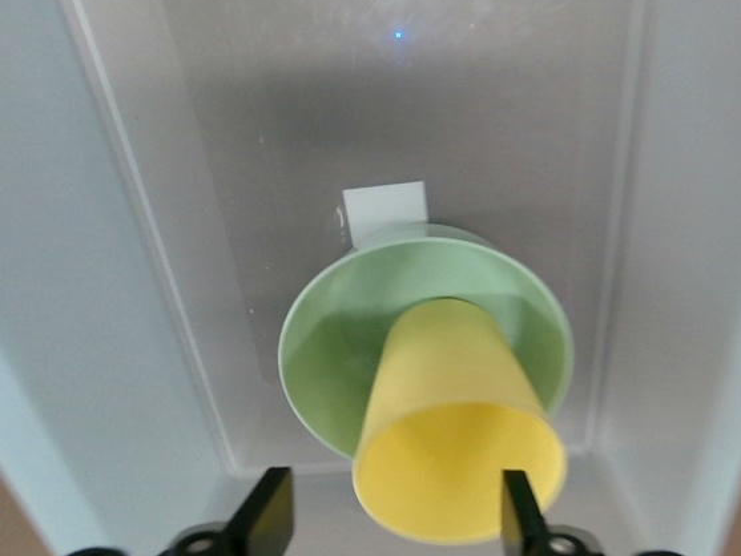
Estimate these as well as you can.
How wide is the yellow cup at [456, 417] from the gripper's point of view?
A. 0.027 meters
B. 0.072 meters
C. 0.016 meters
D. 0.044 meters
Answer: B. 0.072 meters
